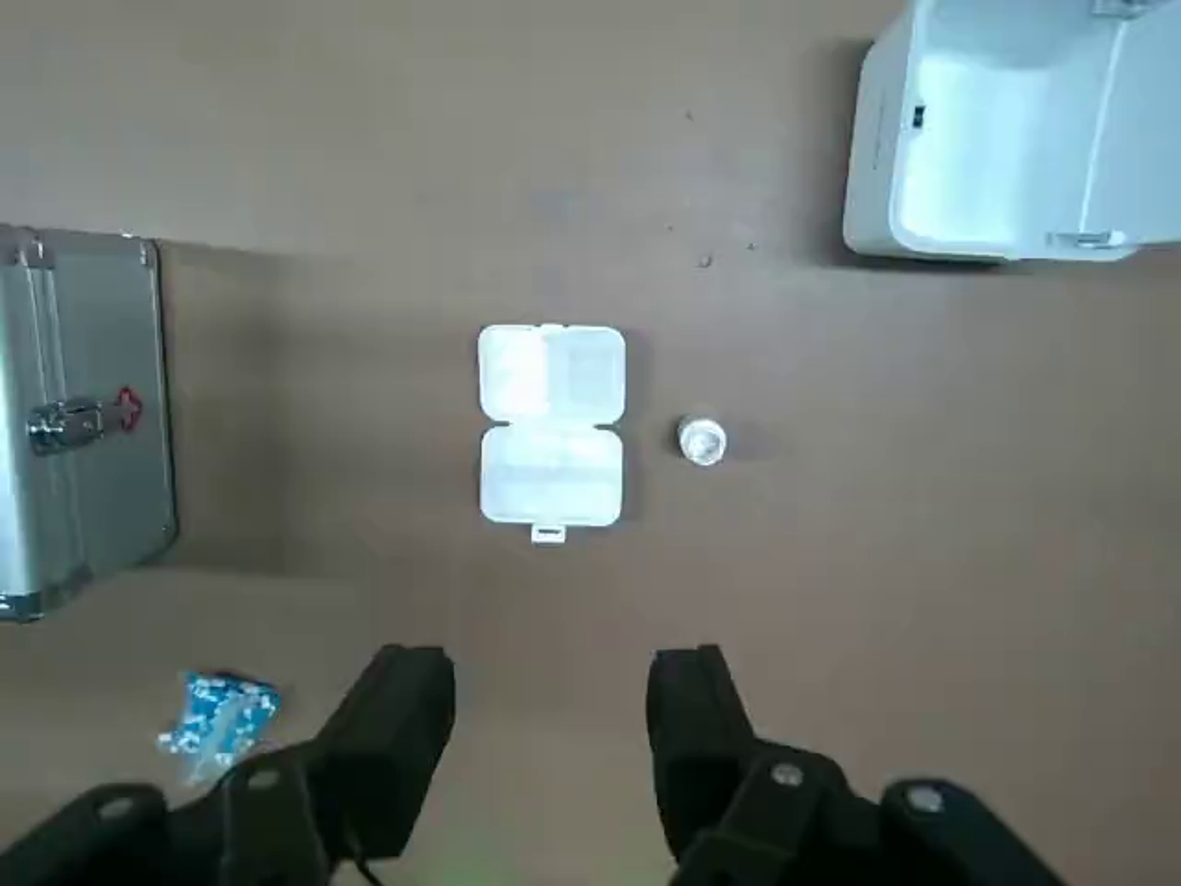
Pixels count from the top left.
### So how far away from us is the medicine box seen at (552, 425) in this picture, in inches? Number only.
21.7

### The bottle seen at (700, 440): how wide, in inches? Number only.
1.5

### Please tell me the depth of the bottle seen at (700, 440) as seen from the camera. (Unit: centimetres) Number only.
53.0

